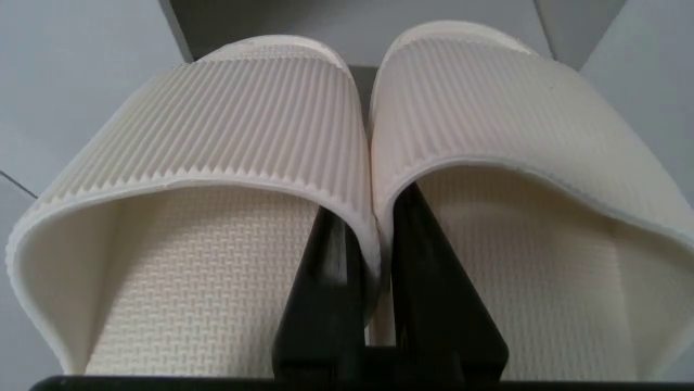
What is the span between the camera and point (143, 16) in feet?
0.654

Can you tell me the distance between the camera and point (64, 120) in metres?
0.278

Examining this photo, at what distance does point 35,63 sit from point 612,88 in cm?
35.6

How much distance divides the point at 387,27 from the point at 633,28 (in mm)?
173

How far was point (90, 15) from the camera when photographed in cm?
20.2

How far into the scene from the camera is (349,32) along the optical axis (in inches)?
11.47

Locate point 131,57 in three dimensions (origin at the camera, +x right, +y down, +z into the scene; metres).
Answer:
(-0.132, -0.087, 0.222)

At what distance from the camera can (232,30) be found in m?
0.327

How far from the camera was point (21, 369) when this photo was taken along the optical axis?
1.705 ft

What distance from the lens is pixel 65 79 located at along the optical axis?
0.797ft

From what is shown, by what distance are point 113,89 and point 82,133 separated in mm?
71

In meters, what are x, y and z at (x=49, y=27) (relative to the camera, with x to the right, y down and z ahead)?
(-0.175, -0.101, 0.211)

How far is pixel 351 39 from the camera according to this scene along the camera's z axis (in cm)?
28.6

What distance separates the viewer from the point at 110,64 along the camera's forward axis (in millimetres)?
229

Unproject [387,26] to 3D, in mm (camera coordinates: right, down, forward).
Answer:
(38, -141, 294)
